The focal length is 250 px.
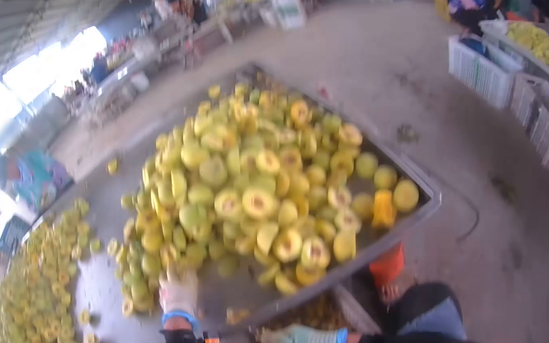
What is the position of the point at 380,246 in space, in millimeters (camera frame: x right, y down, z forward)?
(201, 132, 417)

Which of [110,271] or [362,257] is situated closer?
[362,257]

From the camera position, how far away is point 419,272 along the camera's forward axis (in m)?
0.78

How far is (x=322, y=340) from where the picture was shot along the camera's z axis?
0.974 feet

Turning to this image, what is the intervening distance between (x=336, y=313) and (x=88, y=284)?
93.9 centimetres

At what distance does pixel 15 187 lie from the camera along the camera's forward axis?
45.63 inches

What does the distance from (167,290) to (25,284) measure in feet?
3.11

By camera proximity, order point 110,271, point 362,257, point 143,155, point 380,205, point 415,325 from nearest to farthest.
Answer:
point 415,325 < point 362,257 < point 380,205 < point 110,271 < point 143,155

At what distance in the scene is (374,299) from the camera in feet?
2.49

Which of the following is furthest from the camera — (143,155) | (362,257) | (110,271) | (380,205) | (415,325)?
(143,155)

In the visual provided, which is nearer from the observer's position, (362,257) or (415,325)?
(415,325)

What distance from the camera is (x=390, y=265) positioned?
2.055ft

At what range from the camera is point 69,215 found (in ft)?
3.18

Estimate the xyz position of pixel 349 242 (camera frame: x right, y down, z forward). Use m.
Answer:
(0.141, 0.127, 0.431)

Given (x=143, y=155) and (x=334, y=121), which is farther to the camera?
(x=143, y=155)

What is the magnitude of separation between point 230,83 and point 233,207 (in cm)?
86.2

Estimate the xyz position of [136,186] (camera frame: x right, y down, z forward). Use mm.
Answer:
(-577, 49, 931)

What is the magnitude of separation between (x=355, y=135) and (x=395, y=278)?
1.846 feet

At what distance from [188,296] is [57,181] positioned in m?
1.53

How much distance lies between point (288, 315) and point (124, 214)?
736 mm

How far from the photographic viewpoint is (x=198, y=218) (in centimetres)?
51.3

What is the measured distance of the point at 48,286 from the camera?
646 mm

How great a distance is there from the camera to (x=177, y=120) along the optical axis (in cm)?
119.4
